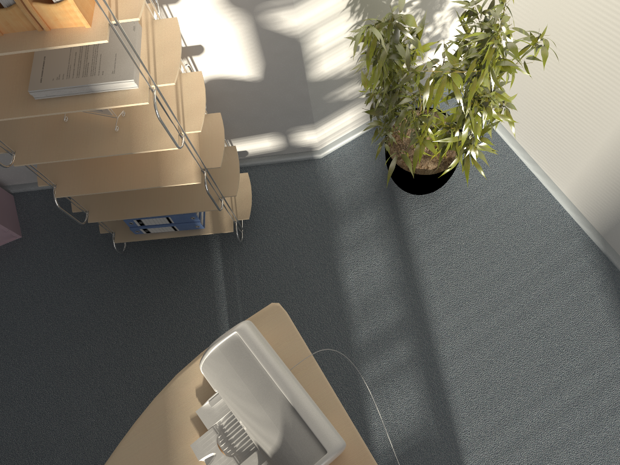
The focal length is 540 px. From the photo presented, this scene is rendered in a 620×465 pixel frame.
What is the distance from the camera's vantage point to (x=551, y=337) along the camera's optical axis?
7.31 feet

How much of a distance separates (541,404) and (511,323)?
1.11ft

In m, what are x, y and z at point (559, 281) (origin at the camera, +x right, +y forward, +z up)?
(1.07, 2.31, -0.21)

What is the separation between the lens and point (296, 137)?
250cm

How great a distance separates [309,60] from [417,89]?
0.42 m

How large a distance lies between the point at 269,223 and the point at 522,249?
1.15 metres

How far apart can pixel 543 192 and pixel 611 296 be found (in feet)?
1.75

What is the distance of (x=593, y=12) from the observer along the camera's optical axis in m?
1.72

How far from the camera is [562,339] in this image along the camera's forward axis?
7.28 feet

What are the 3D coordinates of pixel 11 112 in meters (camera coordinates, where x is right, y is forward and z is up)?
(-0.84, 1.51, 0.34)

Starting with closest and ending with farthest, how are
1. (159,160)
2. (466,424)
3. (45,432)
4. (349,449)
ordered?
1. (349,449)
2. (159,160)
3. (466,424)
4. (45,432)

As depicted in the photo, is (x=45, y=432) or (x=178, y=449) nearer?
(x=178, y=449)

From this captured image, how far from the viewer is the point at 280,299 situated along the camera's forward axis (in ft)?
7.89

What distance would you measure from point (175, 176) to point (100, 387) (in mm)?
1054

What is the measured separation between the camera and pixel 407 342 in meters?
2.28

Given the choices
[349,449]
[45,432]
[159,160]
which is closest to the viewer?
[349,449]

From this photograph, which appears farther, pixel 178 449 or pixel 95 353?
pixel 95 353

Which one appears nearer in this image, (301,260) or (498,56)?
(498,56)

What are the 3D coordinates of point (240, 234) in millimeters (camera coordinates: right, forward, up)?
(-330, 2536, -10)

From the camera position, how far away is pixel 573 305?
2265 mm

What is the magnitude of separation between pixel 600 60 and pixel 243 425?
1629 millimetres

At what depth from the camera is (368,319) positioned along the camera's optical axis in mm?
2331

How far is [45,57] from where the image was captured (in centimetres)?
152
